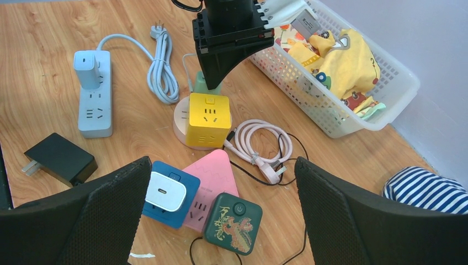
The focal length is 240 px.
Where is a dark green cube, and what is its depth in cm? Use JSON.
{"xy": [234, 216], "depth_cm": 26.4}
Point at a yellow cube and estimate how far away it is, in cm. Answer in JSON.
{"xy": [208, 128], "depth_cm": 33.0}
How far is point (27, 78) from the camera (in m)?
0.394
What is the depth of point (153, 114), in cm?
41.9
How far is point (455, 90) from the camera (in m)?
0.476
